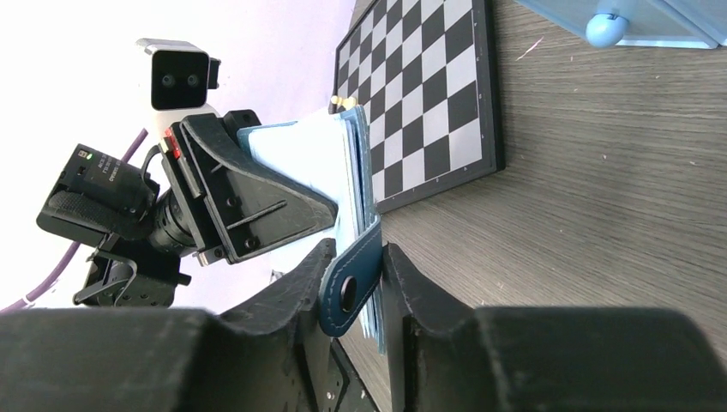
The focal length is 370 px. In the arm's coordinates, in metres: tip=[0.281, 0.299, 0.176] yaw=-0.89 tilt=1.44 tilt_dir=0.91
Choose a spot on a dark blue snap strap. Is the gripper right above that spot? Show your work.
Dark blue snap strap: pixel (351, 283)
Going straight down, the gripper lands at: (592, 289)
Error right in the picture: about 0.031 m (measured parallel to the ground, though from here the point appears left of the landing spot)
Error up in the picture: about -0.022 m
Picture right, in the arm's axes = (cos(yaw), sin(yaw)) = (cos(-0.89), sin(-0.89)) = (0.629, -0.777)
Picture up, in the arm's axes = (-sin(yaw), cos(yaw)) = (0.777, 0.629)
Move = error right * picture right + error up * picture up = 0.031 * (0.629, -0.777) + (-0.022) * (0.777, 0.629) = (0.002, -0.038) m
New position = tip + move = (0.281, 0.299) + (0.002, -0.038) = (0.283, 0.261) m
Length of the move = sqrt(0.002^2 + (-0.038)^2) = 0.038 m
Lined up (within 0.02 m)? 0.038 >= 0.02, so no
